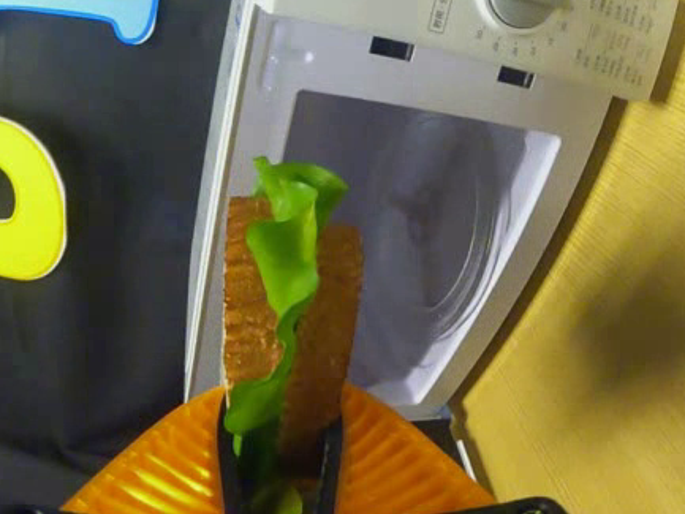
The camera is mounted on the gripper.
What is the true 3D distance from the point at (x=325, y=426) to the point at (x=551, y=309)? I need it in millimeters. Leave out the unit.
309

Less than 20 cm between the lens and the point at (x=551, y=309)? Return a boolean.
False

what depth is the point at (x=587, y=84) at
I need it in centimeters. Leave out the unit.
23.1

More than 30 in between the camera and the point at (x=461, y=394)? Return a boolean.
False

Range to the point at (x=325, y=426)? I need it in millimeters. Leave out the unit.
118

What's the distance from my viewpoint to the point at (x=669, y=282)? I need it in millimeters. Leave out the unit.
269

